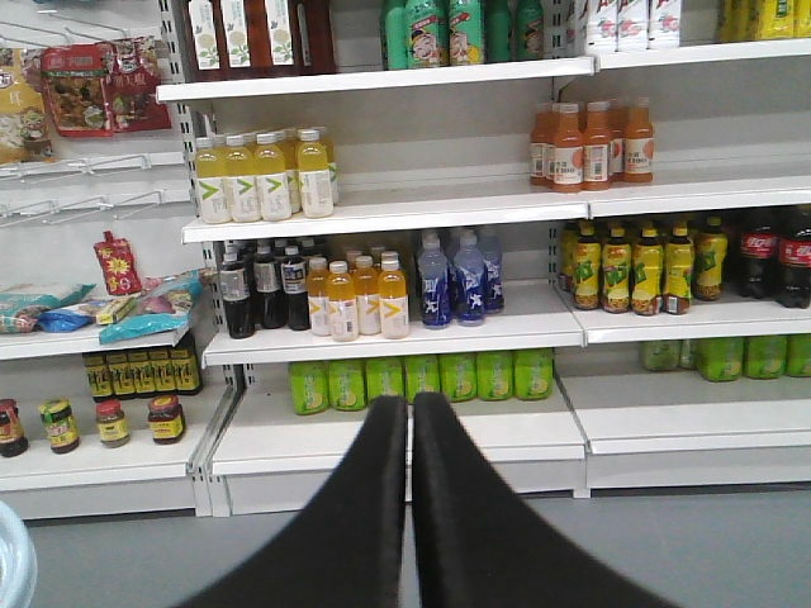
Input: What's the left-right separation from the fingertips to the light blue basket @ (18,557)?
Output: The TCP must translate sideways to align with the light blue basket @ (18,557), by 19.6 cm to the left.
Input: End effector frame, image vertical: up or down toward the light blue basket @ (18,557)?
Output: To point straight at the light blue basket @ (18,557), the robot's hand shifts in its camera picture down.
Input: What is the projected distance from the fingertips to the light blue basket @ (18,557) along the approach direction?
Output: Along the tool axis, the light blue basket @ (18,557) sits beyond the tool tip by 15.2 cm.
